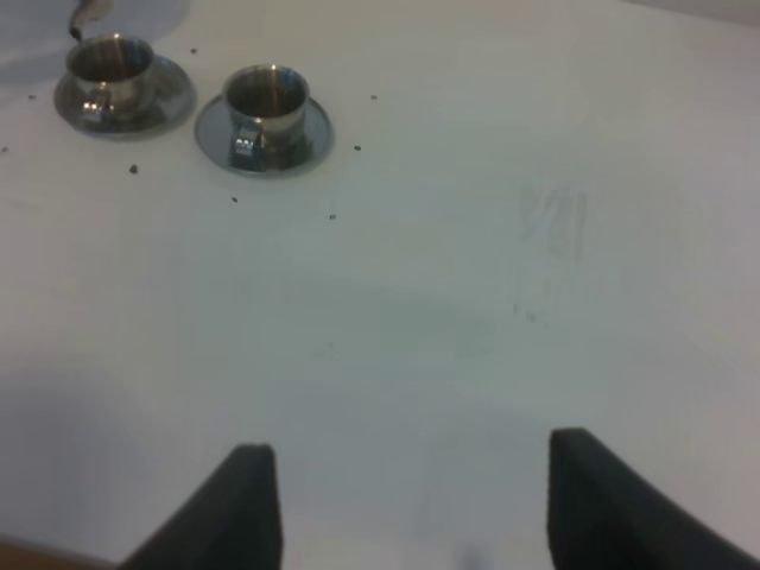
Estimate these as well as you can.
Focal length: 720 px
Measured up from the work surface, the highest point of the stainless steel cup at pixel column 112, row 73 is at 1.8 in.
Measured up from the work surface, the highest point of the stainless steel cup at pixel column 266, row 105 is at 1.6 in.
